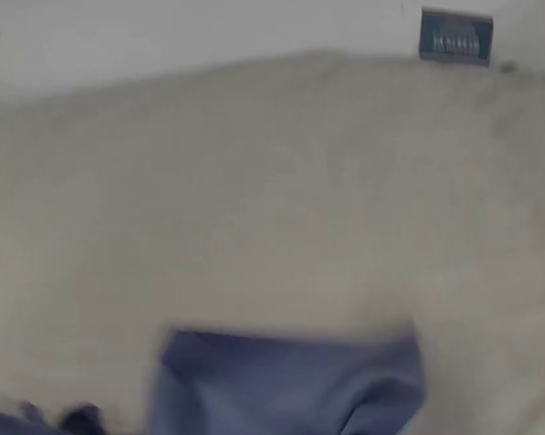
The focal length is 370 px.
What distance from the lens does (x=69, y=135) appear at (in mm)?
636

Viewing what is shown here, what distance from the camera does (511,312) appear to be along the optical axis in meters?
0.234

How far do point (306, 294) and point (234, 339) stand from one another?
0.078 metres

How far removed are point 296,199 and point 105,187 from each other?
251 mm

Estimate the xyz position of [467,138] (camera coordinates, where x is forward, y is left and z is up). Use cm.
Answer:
(44.3, -25.1, 11.4)

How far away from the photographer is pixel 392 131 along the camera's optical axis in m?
0.473

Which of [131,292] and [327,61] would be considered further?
[327,61]

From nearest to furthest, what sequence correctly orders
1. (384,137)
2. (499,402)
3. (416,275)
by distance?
(499,402) → (416,275) → (384,137)

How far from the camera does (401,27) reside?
0.783 meters

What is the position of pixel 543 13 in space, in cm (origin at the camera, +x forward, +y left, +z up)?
(66.4, -61.1, 54.1)

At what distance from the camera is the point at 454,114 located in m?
0.505

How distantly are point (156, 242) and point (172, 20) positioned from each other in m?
0.736

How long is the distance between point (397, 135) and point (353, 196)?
15.1cm

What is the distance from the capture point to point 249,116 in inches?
21.85

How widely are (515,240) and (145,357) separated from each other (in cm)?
33.1

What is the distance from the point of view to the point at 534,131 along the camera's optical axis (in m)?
0.449

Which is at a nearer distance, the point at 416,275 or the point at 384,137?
the point at 416,275

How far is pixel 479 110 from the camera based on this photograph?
1.687ft

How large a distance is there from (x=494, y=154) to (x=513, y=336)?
270 millimetres

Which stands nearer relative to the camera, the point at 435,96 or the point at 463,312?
the point at 463,312

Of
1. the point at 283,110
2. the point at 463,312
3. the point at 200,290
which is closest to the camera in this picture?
the point at 463,312

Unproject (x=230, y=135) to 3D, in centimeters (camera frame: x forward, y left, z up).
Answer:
(51.1, 6.0, 11.4)

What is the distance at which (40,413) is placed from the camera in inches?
9.06
